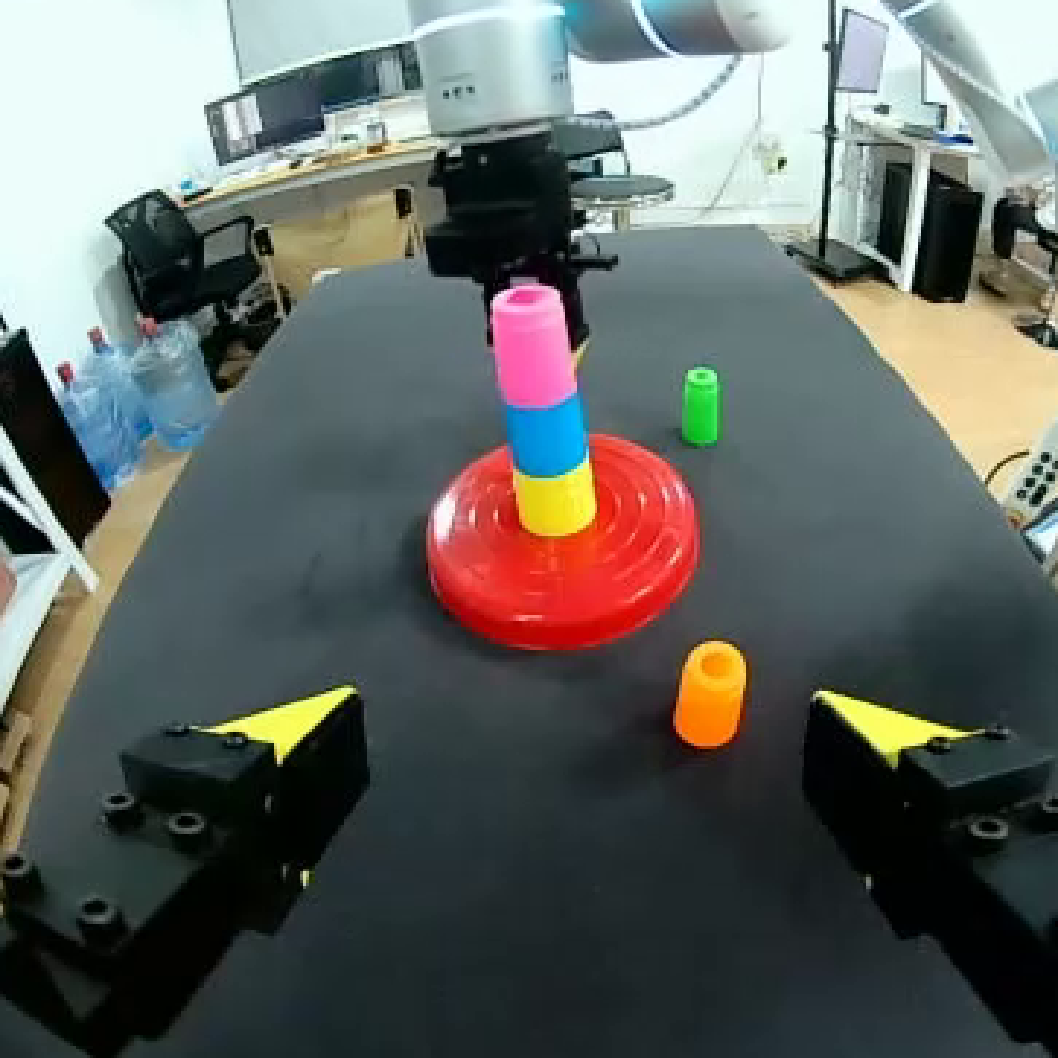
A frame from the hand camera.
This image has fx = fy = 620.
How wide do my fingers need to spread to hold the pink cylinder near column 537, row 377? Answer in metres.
0.036 metres
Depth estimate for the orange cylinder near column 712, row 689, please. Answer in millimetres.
250 millimetres
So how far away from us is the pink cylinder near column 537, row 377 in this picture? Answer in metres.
0.305 metres
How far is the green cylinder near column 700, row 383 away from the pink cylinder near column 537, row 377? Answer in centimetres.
17.6 centimetres
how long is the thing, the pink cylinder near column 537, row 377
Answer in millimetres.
62 millimetres
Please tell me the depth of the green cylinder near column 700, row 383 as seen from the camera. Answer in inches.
17.4 inches
